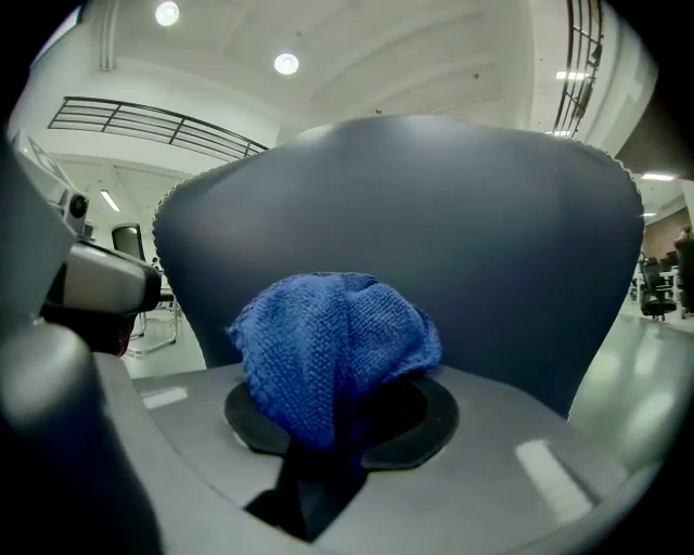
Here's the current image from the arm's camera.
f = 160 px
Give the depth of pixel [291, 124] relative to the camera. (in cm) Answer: 369 centimeters
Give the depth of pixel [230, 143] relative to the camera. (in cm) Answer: 250 centimeters
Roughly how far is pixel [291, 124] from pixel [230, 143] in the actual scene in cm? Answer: 218 centimeters
